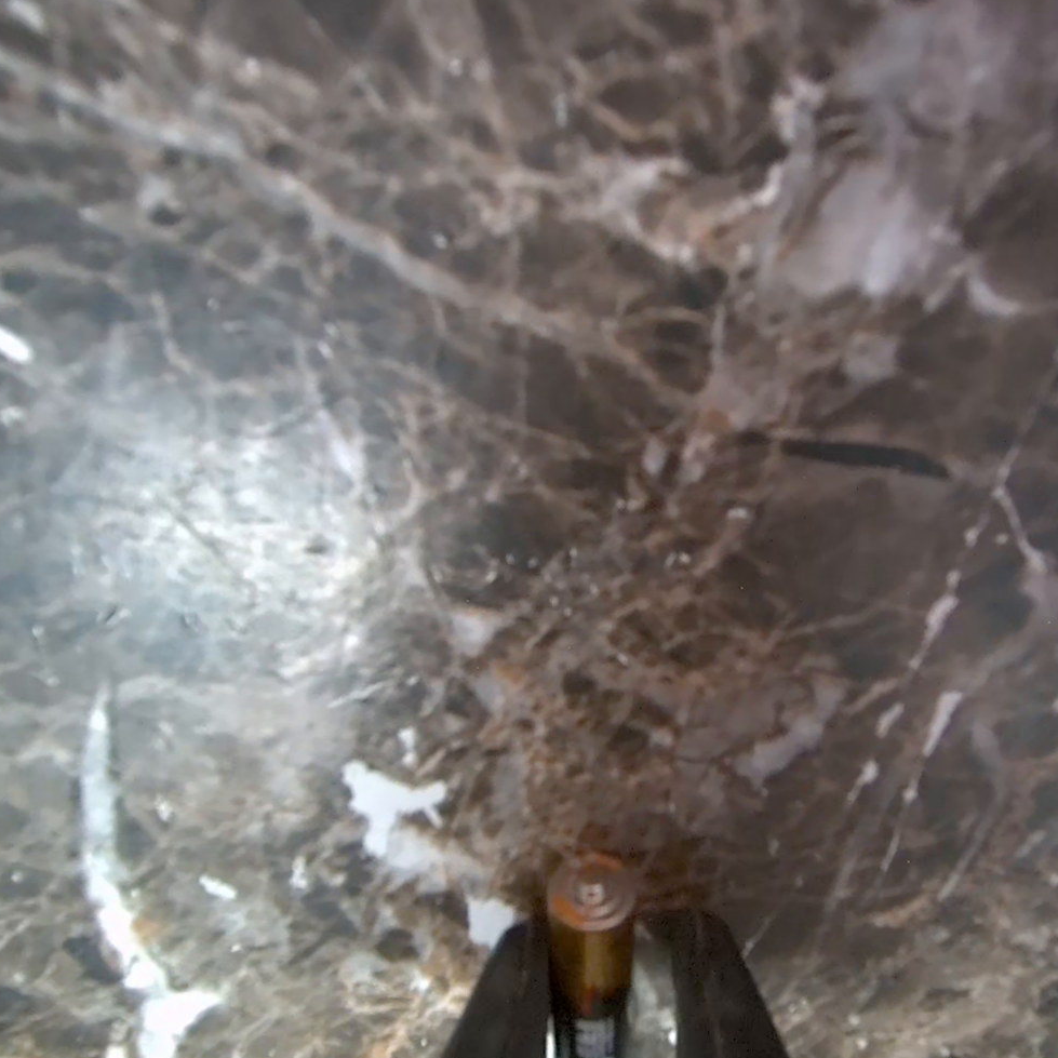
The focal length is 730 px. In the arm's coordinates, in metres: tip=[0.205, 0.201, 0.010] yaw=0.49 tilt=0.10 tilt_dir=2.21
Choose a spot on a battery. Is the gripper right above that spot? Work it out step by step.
Battery: pixel (591, 896)
Spot straight below the gripper: (600, 961)
Gap right in the image ≈ -0.002 m
Gap up in the image ≈ 0.013 m
Image right, in the arm's axes = (cos(yaw), sin(yaw)) = (cos(0.49), sin(0.49)) = (0.882, 0.471)
Image up, in the arm's axes = (-sin(yaw), cos(yaw)) = (-0.471, 0.882)
Move = gap right × image right + gap up × image up = -0.002 × (0.882, 0.471) + 0.013 × (-0.471, 0.882) = (-0.008, 0.011) m
Target = tip + move = (0.205, 0.201) + (-0.008, 0.011) = (0.197, 0.212) m
Distance to move = √((-0.008)² + 0.011²) = 0.014 m
Lined up (within 0.02 m)? 0.014 < 0.02, so yes
